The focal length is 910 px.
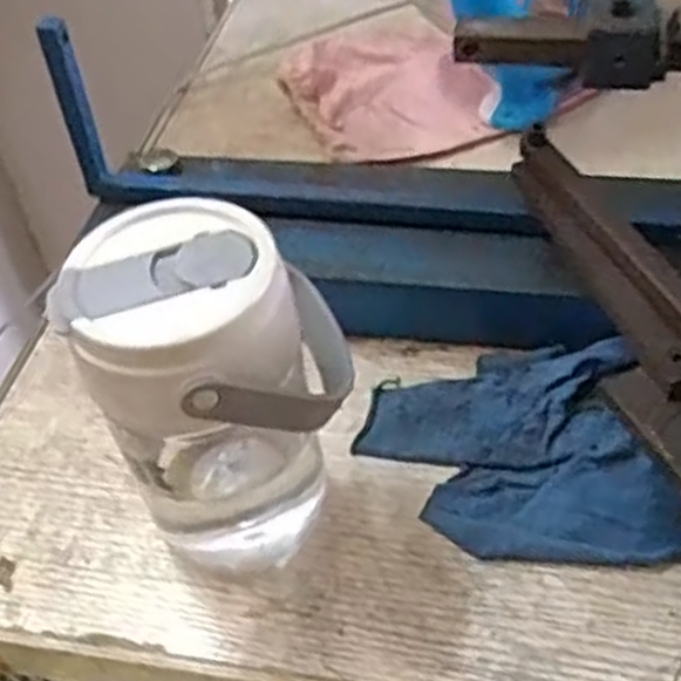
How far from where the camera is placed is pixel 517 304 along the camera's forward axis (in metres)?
0.460

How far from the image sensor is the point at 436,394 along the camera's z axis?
460 millimetres

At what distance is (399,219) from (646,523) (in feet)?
0.659

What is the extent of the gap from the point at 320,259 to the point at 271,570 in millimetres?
163

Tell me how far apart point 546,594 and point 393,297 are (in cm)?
16.9

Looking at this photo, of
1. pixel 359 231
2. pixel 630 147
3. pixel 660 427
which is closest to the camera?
pixel 660 427

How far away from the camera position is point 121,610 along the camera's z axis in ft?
1.312

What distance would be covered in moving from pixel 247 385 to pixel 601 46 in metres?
0.216

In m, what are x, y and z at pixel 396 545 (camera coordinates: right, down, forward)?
(0.025, 0.092, 0.409)

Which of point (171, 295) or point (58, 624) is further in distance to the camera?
point (58, 624)

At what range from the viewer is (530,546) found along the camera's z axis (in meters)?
0.397

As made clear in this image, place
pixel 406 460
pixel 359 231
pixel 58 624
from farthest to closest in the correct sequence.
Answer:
pixel 359 231, pixel 406 460, pixel 58 624

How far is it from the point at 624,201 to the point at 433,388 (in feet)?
0.463

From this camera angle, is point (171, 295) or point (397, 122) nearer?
point (171, 295)

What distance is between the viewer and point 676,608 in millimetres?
374

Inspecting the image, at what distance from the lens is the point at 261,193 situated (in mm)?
501

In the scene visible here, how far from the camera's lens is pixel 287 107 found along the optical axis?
64.9 centimetres

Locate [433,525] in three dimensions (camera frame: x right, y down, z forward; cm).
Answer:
(4.2, 8.4, 41.2)

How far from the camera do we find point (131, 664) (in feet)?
1.267

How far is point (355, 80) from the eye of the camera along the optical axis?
26.05 inches

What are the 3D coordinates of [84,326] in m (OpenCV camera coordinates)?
(-0.084, -0.005, 0.304)

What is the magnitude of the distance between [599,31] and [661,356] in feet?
0.461
